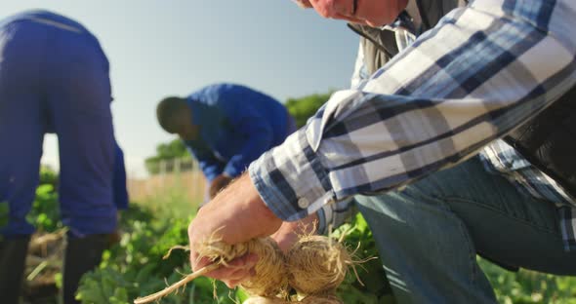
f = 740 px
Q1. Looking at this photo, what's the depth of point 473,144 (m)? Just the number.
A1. 1.06

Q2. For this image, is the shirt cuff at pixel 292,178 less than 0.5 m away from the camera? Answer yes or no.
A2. no

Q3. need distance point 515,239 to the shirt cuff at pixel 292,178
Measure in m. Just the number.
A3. 0.62

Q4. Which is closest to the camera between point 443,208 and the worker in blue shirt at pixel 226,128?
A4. point 443,208

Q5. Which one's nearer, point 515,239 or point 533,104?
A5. point 533,104

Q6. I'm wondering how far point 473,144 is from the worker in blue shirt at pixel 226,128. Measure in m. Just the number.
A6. 2.69

